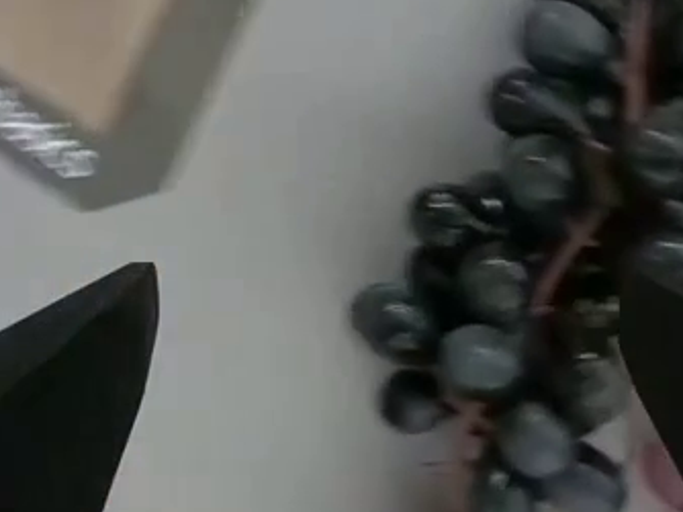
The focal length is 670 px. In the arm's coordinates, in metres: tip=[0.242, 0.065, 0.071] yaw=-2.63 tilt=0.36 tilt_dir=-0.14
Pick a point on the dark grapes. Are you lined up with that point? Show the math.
Dark grapes: at (567, 271)
Spot straight below the gripper: (438, 238)
Gap right in the image ≈ 0.029 m
Gap up in the image ≈ -0.006 m
Image right, in the arm's axes = (cos(yaw), sin(yaw)) = (cos(-2.63), sin(-2.63)) = (-0.872, -0.490)
Image up, in the arm's axes = (-sin(yaw), cos(yaw)) = (0.490, -0.872)
Move = gap right × image right + gap up × image up = 0.029 × (-0.872, -0.490) + (-0.006) × (0.490, -0.872) = (-0.028, -0.009) m
New position = tip + move = (0.242, 0.065) + (-0.028, -0.009) = (0.214, 0.056) m
Length of the move = √((-0.028)² + (-0.009)²) = 0.029 m
Lined up (within 0.02 m)? 0.029 ≥ 0.02, so no
